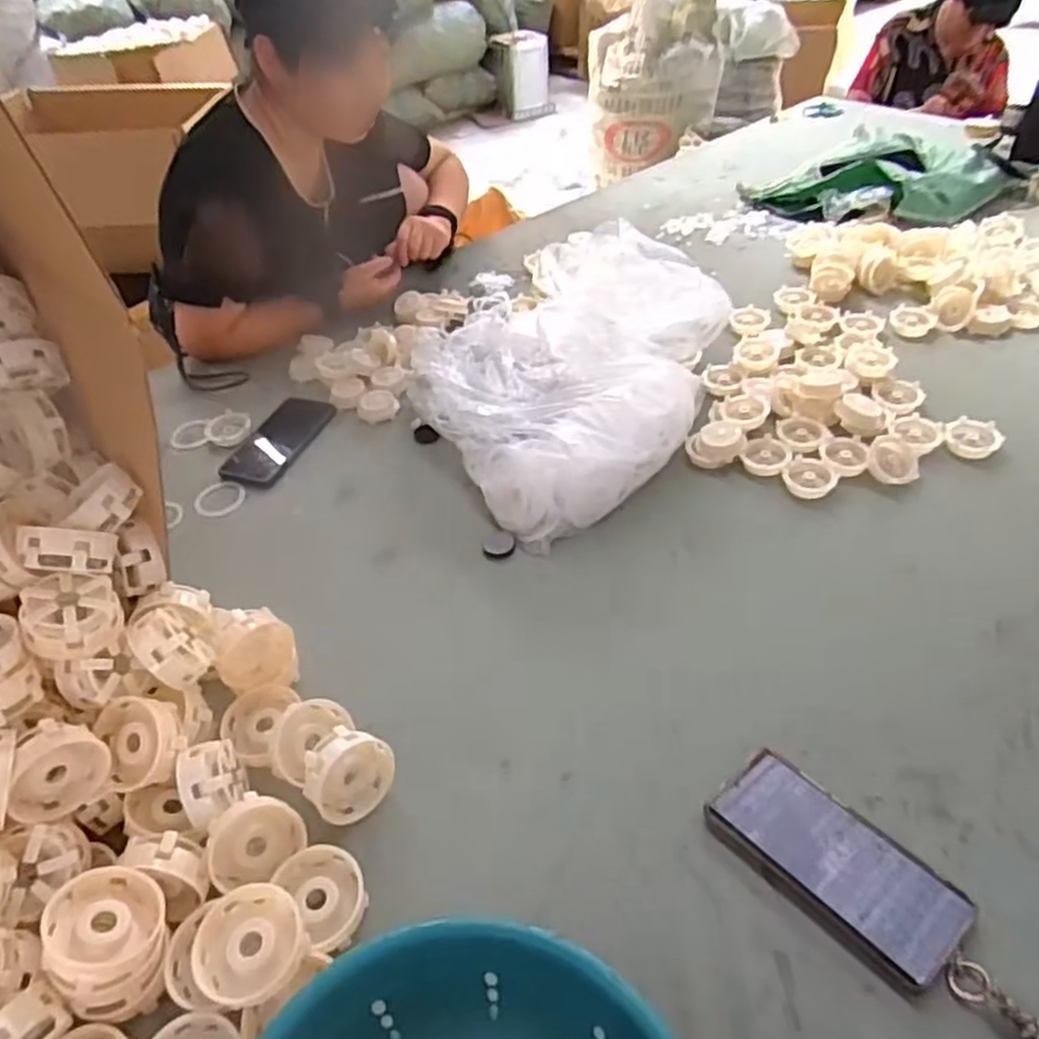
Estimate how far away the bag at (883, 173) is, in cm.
129.2
